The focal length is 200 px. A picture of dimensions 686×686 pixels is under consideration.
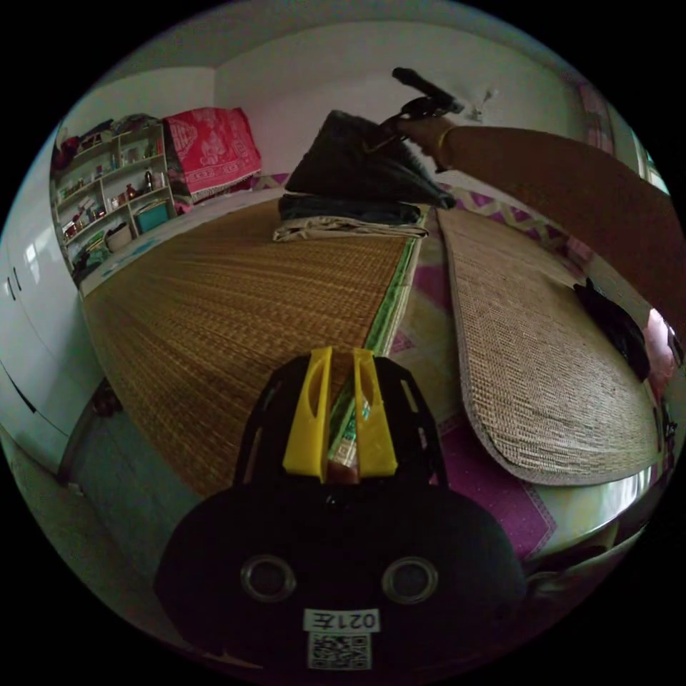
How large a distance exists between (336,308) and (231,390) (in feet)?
0.625

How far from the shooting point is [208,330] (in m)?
0.279

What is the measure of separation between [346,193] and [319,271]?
33.8 centimetres

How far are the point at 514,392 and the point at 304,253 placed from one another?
507 mm

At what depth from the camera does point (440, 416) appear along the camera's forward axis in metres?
0.226

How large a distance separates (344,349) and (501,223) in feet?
7.213

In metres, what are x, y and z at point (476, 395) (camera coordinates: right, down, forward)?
(0.169, 0.059, 0.222)

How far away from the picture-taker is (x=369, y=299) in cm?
32.9

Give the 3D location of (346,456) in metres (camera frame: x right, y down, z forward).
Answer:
(0.001, 0.101, 0.176)

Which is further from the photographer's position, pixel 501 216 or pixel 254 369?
pixel 501 216

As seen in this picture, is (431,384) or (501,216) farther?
(501,216)

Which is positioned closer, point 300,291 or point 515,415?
point 515,415

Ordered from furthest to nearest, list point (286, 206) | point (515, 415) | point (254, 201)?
point (254, 201) > point (286, 206) > point (515, 415)

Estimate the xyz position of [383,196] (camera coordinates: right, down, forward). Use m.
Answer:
(0.115, -0.454, 0.497)

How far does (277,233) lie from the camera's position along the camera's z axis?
499mm

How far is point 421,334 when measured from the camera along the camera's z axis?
322mm

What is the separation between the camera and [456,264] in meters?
0.482

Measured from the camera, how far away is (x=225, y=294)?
34.6 cm

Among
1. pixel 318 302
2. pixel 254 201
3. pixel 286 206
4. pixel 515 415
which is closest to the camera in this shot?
pixel 515 415

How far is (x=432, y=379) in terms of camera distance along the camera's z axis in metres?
0.265

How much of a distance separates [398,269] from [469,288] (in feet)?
0.566

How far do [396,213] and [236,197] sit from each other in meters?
2.199

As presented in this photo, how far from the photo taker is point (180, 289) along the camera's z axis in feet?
1.251
